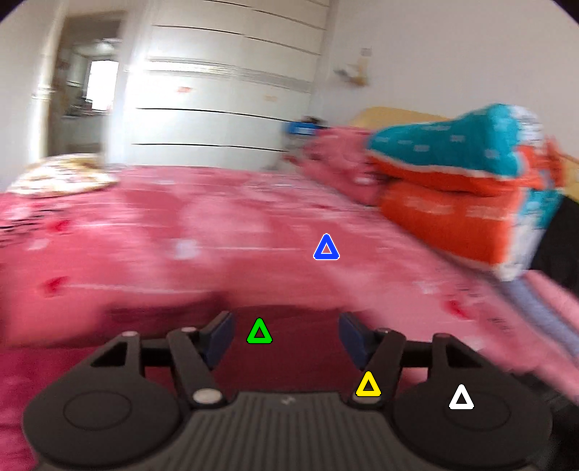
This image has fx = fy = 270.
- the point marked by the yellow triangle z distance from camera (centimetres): 6.6
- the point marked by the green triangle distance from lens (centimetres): 34.6
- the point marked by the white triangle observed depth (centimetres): 5.2
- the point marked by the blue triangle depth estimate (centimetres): 62.4
